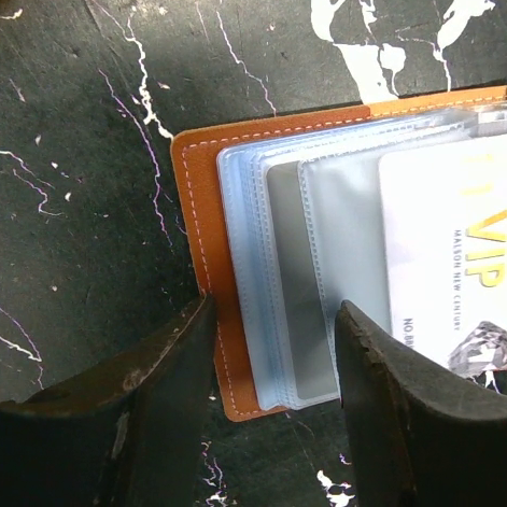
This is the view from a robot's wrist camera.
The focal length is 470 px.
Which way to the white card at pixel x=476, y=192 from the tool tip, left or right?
That's right.
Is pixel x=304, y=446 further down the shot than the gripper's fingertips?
Yes.
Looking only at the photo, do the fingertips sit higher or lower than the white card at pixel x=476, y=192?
The fingertips are lower in the photo.
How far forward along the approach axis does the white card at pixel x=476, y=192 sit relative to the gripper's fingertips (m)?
About 0.020 m.
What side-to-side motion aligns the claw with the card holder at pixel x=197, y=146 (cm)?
About 2.1 cm left.
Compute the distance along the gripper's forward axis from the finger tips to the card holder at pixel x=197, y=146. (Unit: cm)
Still 2.5 cm.
